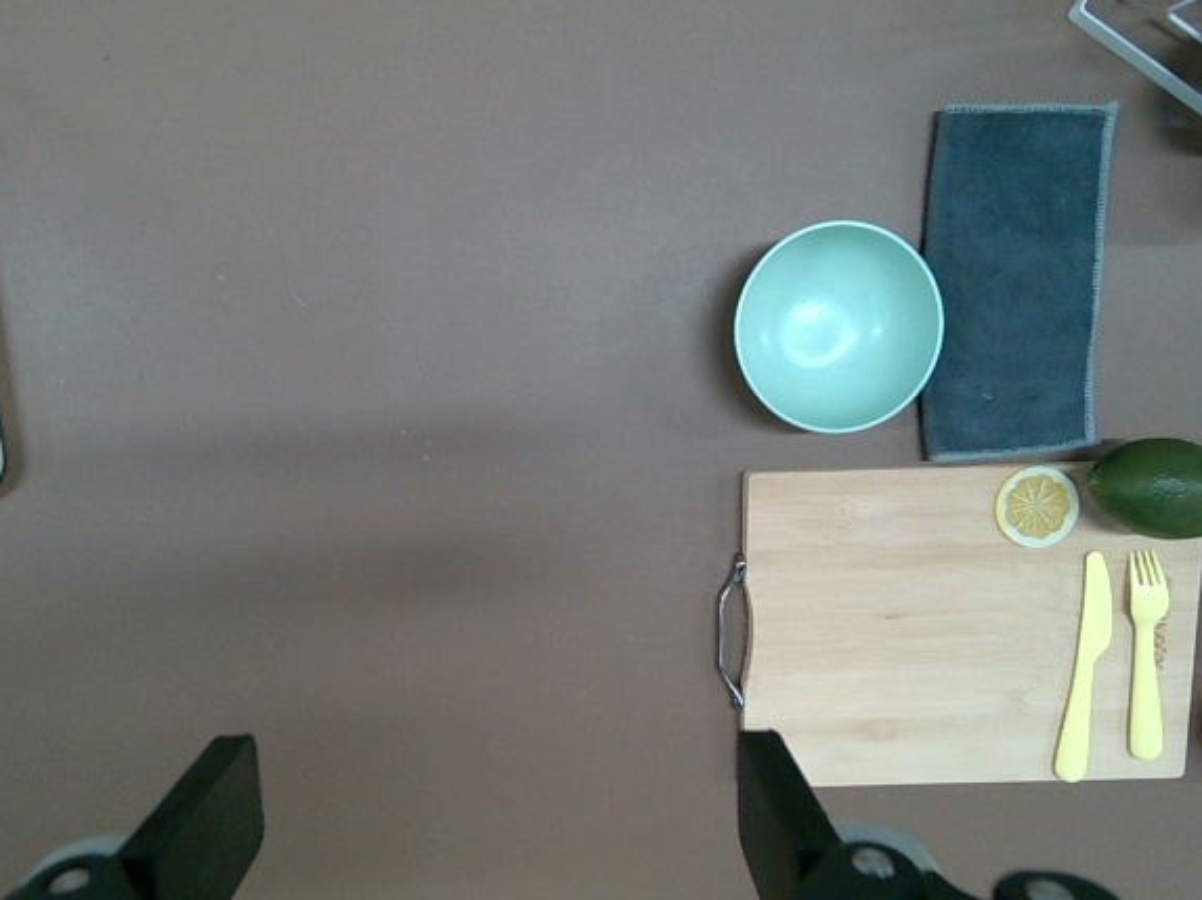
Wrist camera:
The way the cutting board at [911, 645] must go, vertically in the frame, to land at the lemon slice is up.
the way the lemon slice has to move sideways to be horizontally centred in the shot: left.
